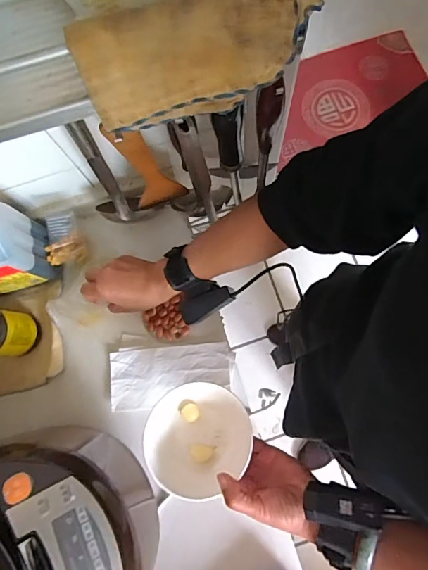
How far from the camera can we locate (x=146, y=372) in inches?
24.25

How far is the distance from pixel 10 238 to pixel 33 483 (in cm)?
27.1

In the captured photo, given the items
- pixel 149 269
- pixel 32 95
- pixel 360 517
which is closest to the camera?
pixel 32 95

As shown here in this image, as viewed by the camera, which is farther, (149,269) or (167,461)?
(149,269)

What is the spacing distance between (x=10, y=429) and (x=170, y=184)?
0.41 metres

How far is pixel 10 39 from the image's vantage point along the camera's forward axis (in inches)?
10.37

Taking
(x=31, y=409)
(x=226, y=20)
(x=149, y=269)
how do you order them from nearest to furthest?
(x=226, y=20)
(x=149, y=269)
(x=31, y=409)

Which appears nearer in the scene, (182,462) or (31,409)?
(182,462)

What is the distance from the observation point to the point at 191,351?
24.39 inches

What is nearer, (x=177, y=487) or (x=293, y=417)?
(x=177, y=487)

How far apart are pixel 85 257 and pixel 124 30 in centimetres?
46.9

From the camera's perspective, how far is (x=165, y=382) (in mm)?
611

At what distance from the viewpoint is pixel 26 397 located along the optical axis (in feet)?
2.06

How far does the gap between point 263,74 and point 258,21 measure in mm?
27

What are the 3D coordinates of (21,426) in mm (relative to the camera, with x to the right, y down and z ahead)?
(-272, 197, 616)

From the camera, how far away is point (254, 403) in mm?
1431

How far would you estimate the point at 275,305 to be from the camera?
1.41 meters

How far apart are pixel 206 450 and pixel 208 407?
47 millimetres

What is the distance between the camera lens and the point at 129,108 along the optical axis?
23.4 centimetres

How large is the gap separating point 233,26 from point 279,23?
0.03m

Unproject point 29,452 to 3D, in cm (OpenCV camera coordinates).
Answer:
(-18.3, 16.3, 43.3)

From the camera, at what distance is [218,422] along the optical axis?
502 mm

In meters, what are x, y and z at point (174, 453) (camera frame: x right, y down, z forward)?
(-0.043, 0.189, 0.488)
